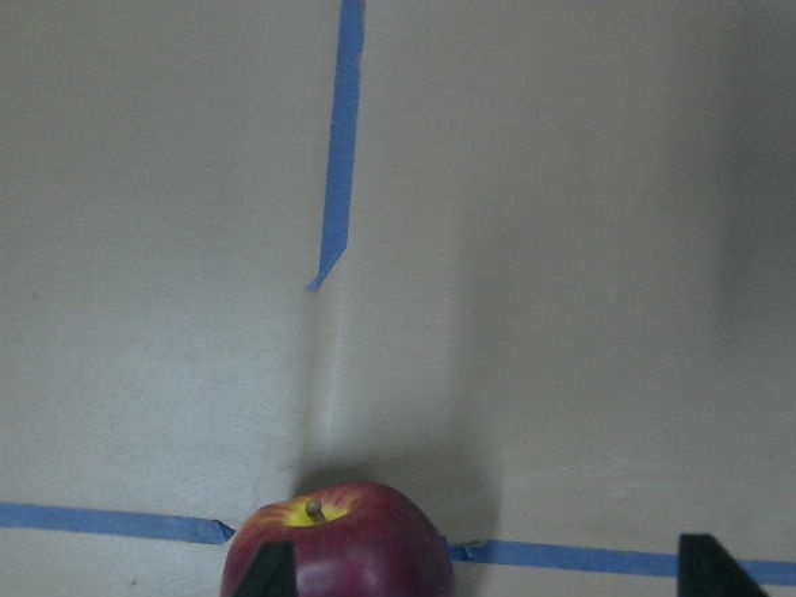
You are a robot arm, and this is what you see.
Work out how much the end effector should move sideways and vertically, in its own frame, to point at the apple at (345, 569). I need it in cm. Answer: 4.0cm left; 2.3cm down.
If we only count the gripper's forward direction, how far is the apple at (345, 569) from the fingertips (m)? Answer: 0.034m.
